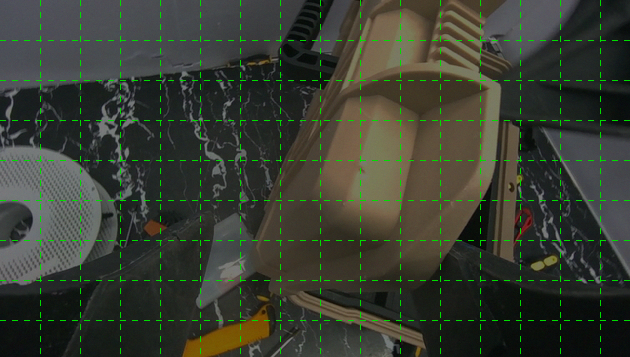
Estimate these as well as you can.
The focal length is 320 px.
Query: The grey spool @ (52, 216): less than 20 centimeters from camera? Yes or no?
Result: no
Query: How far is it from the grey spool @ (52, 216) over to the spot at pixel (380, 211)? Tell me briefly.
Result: 42.8 centimeters
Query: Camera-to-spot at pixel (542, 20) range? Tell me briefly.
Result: I'd estimate 73.5 centimeters.
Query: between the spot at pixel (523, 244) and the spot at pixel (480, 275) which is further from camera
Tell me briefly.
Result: The spot at pixel (523, 244), by depth.
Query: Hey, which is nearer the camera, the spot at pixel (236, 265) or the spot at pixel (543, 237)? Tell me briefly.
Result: It looks like the spot at pixel (236, 265) is nearer.
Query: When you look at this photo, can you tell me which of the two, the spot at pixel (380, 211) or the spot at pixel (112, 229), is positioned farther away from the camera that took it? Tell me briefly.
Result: That would be the spot at pixel (112, 229).
